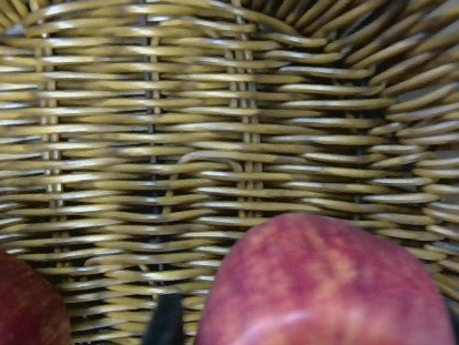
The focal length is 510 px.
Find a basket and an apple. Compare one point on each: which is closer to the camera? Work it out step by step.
Basket: at (139, 73), depth: about 16.7 cm
Apple: at (326, 321), depth: about 11.4 cm
Comparison: 11.4 < 16.7
Answer: apple
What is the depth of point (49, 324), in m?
0.148
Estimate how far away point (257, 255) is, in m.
0.132
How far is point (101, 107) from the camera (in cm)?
16.9
